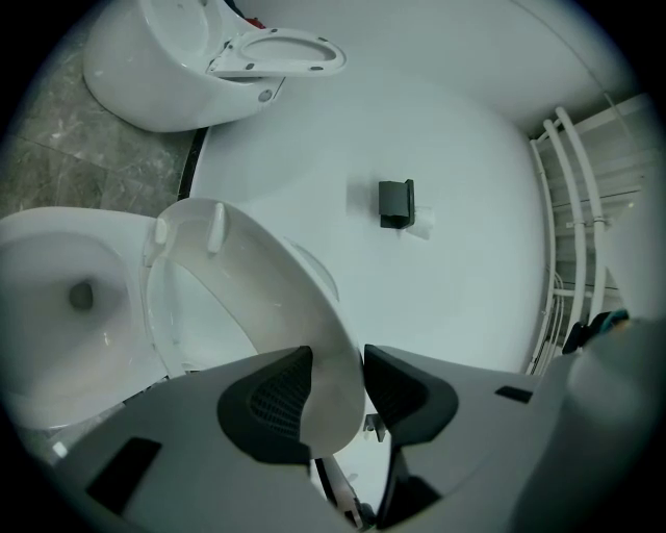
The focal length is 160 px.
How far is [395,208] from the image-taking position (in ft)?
1.687

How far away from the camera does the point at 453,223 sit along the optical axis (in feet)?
2.051

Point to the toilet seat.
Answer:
[313, 334]

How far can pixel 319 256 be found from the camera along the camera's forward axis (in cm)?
60.8

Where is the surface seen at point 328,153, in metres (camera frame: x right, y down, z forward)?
(-0.028, -0.487, 0.589)

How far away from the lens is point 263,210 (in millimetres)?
593

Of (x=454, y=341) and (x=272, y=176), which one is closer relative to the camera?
(x=272, y=176)

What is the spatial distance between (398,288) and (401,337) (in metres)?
0.229

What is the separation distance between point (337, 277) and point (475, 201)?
816 mm

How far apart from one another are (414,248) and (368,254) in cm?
20.6

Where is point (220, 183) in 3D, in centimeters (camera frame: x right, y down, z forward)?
(-52.9, -38.2, 57.9)

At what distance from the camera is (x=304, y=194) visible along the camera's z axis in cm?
59.6

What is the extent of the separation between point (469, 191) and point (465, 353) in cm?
88.5

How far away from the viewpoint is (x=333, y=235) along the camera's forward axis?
0.607 m

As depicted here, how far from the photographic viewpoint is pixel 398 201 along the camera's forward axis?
1.685 feet

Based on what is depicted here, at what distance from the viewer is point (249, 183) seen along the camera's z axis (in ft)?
1.919

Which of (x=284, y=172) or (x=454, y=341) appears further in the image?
(x=454, y=341)
